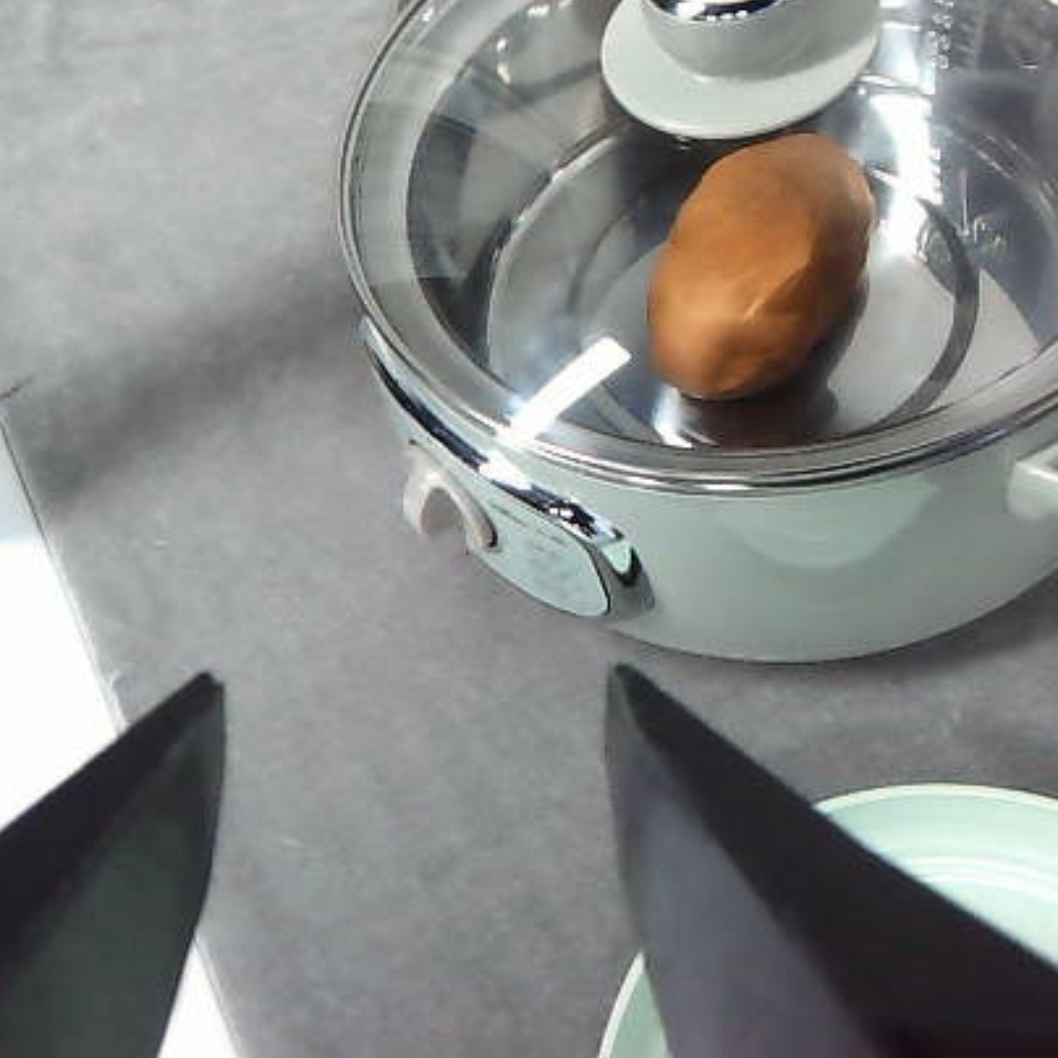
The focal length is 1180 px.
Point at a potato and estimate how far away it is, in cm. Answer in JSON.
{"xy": [758, 263], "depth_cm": 35.1}
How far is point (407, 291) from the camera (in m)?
0.352
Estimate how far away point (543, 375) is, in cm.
42.8
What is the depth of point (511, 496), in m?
0.321
